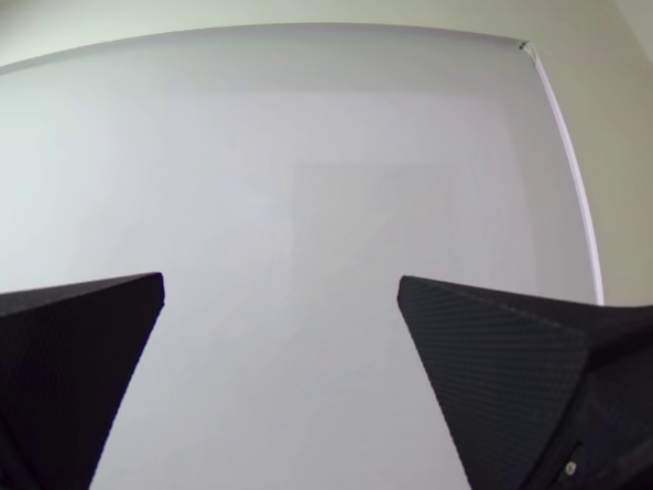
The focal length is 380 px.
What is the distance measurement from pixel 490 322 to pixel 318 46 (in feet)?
2.439

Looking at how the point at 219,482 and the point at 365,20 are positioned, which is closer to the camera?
the point at 219,482

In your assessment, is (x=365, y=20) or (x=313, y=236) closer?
(x=313, y=236)

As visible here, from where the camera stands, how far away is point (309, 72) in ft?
2.207

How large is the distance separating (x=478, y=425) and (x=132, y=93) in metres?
0.806

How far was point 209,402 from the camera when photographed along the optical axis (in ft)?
1.802

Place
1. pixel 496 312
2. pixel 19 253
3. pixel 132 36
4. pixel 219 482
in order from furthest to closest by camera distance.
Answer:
1. pixel 132 36
2. pixel 19 253
3. pixel 219 482
4. pixel 496 312

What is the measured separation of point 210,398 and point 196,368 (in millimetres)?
54

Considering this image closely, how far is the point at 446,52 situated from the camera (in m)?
0.698

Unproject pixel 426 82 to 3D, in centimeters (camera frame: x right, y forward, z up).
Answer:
(20.5, 67.8, 31.2)

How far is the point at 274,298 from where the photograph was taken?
590 mm

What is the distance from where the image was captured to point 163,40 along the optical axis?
0.688 metres

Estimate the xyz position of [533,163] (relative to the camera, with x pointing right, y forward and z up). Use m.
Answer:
(0.411, 0.653, 0.143)

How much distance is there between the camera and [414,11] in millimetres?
702

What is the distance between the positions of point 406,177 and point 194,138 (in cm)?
38.7

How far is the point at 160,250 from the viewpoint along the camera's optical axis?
1.964ft

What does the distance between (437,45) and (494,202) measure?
0.355 m

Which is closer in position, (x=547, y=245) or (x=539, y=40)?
(x=547, y=245)

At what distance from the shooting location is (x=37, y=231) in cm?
59.7

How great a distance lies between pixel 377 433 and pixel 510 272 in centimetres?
34.6

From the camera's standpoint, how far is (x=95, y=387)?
0.220 feet

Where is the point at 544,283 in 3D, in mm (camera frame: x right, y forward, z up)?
(397, 606, -83)

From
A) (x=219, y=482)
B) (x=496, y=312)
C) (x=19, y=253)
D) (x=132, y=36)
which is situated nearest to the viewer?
(x=496, y=312)
